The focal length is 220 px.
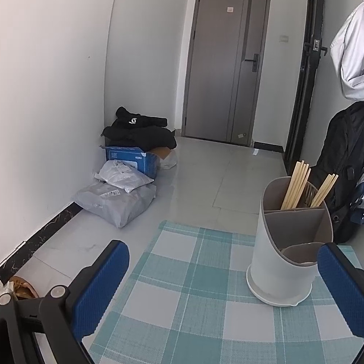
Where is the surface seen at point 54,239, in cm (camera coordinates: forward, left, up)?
(97.3, 65.5, -27.9)

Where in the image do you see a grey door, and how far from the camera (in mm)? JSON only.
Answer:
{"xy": [227, 64], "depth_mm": 2203}

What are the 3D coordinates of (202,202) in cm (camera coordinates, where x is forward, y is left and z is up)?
(137.0, -12.3, -12.6)

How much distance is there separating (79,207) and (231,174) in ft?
3.869

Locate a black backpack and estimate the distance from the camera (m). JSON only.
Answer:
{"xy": [346, 159], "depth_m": 0.444}

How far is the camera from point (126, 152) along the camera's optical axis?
135.0cm

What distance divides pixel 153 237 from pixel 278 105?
2284mm

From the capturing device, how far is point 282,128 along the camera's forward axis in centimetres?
228.3

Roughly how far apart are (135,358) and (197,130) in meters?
2.589

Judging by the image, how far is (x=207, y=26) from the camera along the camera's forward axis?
2.074 metres

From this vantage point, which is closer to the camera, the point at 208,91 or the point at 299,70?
the point at 299,70

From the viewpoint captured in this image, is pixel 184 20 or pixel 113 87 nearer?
pixel 113 87

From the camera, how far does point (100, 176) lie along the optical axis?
1.283 meters

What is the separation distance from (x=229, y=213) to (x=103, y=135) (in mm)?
900

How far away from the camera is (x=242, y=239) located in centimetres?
44.3

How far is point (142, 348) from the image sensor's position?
0.227m

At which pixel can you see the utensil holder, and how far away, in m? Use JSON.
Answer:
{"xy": [285, 253], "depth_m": 0.251}

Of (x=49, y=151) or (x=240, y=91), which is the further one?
(x=240, y=91)

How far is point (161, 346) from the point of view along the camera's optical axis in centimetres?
23.2

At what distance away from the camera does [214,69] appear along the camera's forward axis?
7.465 ft
